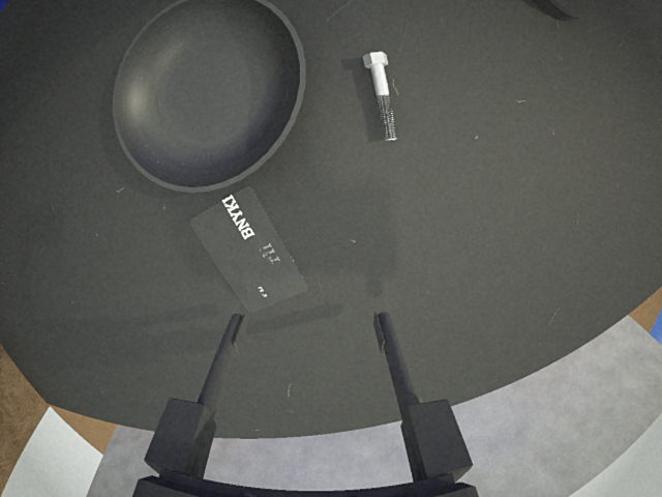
[request] From where the camera sits, does the bowl near [208, 92] lie nearer than the spot at pixel [472, 380]?
[1] No
[2] Yes
[reply] [2] Yes
[request] Q: distance between the bolt near [382, 91] and the card near [248, 251]?
[1] 85 mm
[2] 135 mm
[3] 34 mm
[4] 54 mm
[reply] [2] 135 mm
[request] Estimate the camera's range to the bolt near [382, 91].
[1] 137 mm
[2] 89 mm
[3] 212 mm
[reply] [1] 137 mm
